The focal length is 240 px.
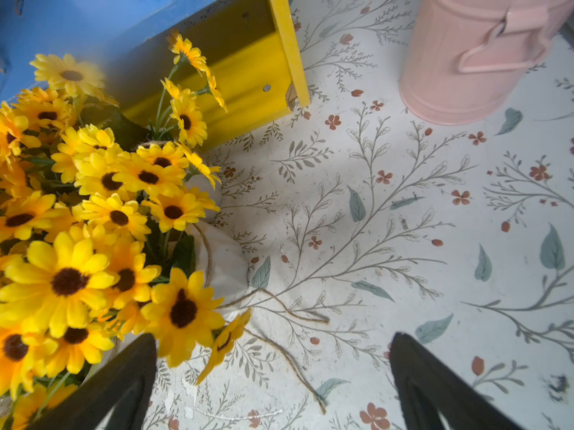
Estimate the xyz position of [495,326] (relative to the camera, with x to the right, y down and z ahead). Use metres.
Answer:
(0.153, 0.076, 0.185)

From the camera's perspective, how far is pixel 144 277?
0.392ft

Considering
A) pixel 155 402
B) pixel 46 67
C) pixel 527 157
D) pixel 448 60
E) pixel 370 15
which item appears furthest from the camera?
pixel 370 15

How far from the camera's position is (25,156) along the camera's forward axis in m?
0.157

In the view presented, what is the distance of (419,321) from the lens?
198 millimetres

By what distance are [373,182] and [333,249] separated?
0.072 m

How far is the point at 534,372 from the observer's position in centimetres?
17.4

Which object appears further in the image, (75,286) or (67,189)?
(67,189)

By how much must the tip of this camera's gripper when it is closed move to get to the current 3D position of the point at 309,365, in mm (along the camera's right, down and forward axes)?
(22, 71, 113)

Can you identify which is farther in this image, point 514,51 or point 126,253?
point 514,51

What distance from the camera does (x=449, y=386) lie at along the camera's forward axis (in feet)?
0.221

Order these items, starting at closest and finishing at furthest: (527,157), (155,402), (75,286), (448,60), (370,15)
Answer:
(75,286)
(448,60)
(527,157)
(155,402)
(370,15)

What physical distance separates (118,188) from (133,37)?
4.14 inches

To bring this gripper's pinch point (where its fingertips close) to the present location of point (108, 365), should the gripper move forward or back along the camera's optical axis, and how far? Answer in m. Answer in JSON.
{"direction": "back", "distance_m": 0.022}

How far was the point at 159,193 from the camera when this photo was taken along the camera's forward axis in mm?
139

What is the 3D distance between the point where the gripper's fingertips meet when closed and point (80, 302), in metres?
0.087

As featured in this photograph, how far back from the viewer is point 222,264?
0.646ft

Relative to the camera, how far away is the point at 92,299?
0.334 ft

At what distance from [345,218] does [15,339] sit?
224mm

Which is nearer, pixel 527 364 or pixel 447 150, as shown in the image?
pixel 527 364

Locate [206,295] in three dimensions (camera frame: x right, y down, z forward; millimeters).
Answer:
(-39, 36, 116)

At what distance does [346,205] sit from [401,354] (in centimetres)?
15.8

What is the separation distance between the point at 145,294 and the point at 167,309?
2.1cm

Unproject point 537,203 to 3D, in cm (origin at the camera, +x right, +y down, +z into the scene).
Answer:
(19.7, -0.9, 19.9)

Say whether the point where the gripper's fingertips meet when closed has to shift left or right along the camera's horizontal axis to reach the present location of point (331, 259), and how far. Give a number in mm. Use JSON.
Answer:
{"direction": "right", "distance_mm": 44}

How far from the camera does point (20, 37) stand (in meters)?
0.206

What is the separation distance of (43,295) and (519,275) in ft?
0.961
